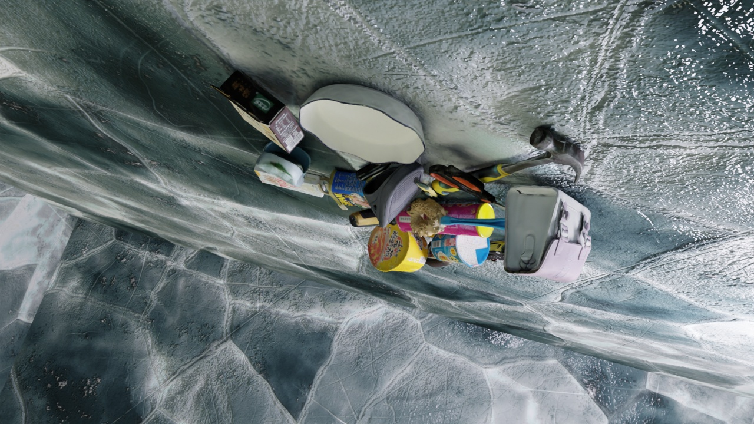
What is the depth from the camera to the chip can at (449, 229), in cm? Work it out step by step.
Edges: (395, 217), (495, 217)
True size across the line of sight ≈ 21.3 cm
Apparent size = 495 - 395 = 100 px
Focal length ≈ 540 px
Depth = focal length * true size / apparent size = 540 * 21.3 / 100 = 115.0 cm
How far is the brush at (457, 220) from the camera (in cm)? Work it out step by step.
Edges: (397, 218), (504, 219)
True size across the line of sight ≈ 21.3 cm
Apparent size = sqrt((504 - 397)^2 + (219 - 218)^2) = 107 px
Depth = focal length * true size / apparent size = 540 * 21.3 / 107 = 107.5 cm
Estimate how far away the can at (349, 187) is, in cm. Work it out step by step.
Edges: (346, 170), (346, 209)
True size across the line of sight ≈ 8.4 cm
Apparent size = 209 - 170 = 39 px
Depth = focal length * true size / apparent size = 540 * 8.4 / 39 = 116.3 cm
